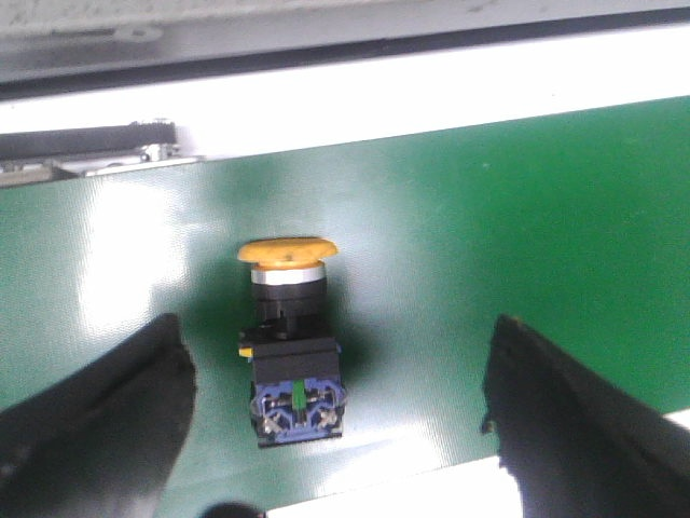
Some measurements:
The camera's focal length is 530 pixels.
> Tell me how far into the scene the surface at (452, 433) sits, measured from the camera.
Approx. 235 mm
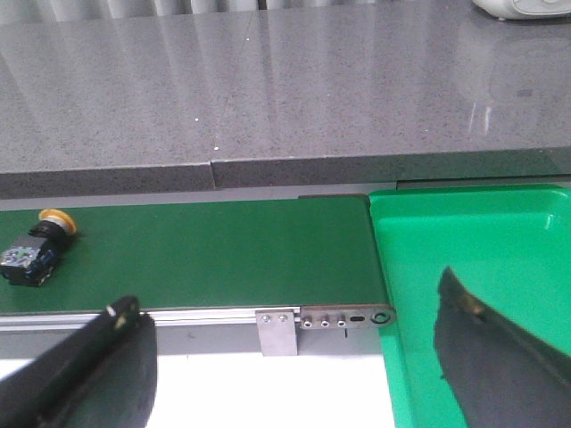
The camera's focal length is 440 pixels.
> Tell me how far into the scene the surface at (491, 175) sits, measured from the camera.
Approx. 521 mm
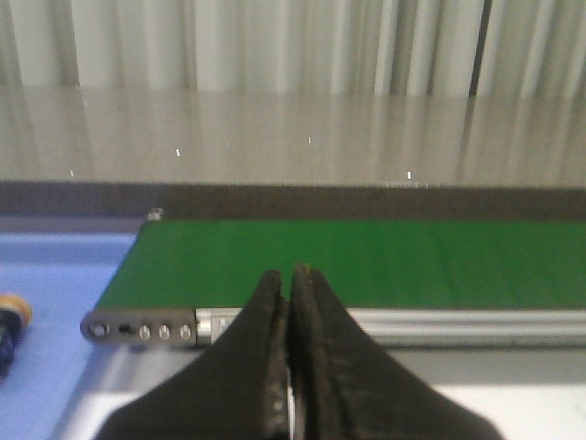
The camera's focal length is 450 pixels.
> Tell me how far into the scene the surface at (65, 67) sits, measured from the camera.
Approx. 1098 mm
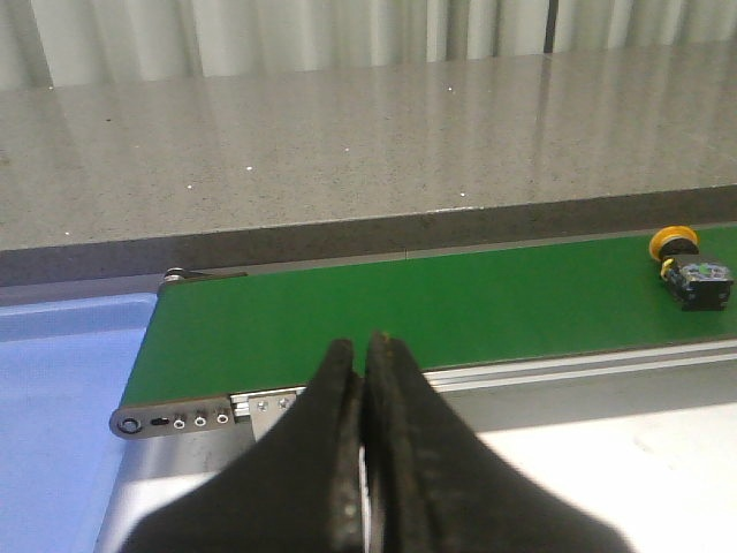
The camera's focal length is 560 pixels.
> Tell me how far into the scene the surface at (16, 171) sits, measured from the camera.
Approx. 705 mm
